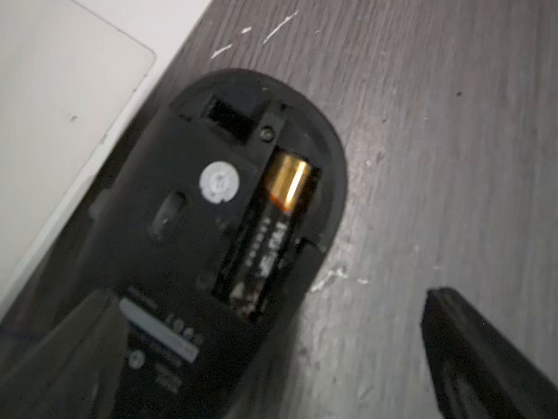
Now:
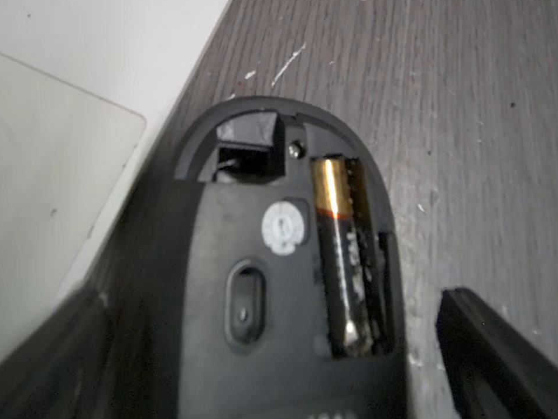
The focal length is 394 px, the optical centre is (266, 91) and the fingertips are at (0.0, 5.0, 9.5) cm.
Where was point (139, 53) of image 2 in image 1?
out of view
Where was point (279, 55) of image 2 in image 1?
[273, 17]
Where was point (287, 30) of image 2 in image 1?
out of view
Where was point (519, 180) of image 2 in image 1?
[450, 155]
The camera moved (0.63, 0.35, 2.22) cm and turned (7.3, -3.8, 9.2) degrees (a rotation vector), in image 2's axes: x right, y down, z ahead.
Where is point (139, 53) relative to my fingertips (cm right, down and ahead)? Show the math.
Match in image 1: out of view, so can't triangulate
Depth by eye: about 12.7 cm
Right of the camera = (x - centre x) * depth / focal length = (139 - 266) * 12.7 / 394 = -4.1 cm
Down from the camera = (y - centre y) * depth / focal length = (53 - 91) * 12.7 / 394 = -1.2 cm
From the fingertips = (right, down, depth) - fingertips = (-4.1, -1.2, 12.7) - (0.0, 5.0, 9.5) = (-4.1, -6.2, 3.2) cm
If I closed now, would that point be between the fingertips? no
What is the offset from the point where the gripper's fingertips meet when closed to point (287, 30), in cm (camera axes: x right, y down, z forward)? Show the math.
Match in image 1: out of view, so can't triangulate
Depth by eye: about 14.5 cm
Right of the camera = (x - centre x) * depth / focal length = (287 - 266) * 14.5 / 394 = 0.8 cm
Down from the camera = (y - centre y) * depth / focal length = (30 - 91) * 14.5 / 394 = -2.2 cm
From the fingertips = (right, down, depth) - fingertips = (0.8, -2.2, 14.5) - (0.0, 5.0, 9.5) = (0.8, -7.2, 5.0) cm
If I closed now, would that point be between the fingertips? no
